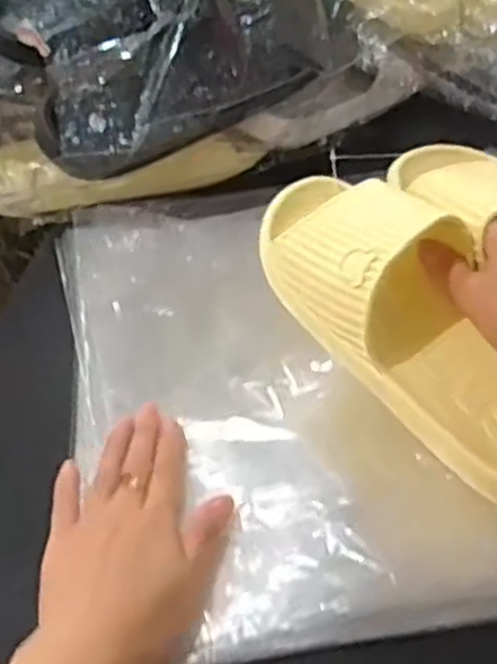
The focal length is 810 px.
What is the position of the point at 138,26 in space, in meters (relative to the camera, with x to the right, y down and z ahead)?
(-0.087, -0.239, 0.616)

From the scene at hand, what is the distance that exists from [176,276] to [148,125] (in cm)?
11.8

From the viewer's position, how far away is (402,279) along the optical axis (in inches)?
20.08

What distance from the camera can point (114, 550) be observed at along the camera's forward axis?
44.2cm

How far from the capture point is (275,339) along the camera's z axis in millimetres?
560

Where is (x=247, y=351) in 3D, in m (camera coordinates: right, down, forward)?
(0.000, 0.012, 0.559)

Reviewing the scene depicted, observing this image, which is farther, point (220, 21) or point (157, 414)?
point (220, 21)

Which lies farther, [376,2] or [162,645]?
[376,2]

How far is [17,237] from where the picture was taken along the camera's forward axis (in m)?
0.730

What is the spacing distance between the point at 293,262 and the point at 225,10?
0.758ft

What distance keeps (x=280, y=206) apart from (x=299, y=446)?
0.500 ft

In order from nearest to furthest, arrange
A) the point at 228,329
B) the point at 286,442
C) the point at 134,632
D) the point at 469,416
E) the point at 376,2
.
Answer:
the point at 134,632
the point at 469,416
the point at 286,442
the point at 228,329
the point at 376,2

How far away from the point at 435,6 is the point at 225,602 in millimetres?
514

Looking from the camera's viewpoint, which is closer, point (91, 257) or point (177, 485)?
point (177, 485)

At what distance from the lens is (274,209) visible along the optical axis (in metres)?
0.526

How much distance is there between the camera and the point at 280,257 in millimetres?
498

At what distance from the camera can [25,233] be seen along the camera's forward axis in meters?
0.733

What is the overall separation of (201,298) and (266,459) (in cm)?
13.0

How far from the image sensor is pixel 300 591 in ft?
1.475

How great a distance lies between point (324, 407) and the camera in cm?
52.2

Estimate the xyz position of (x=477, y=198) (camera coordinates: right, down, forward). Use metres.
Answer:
(0.148, -0.086, 0.512)

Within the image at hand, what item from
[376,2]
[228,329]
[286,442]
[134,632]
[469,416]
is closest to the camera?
[134,632]

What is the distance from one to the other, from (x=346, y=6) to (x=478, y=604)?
19.79 inches
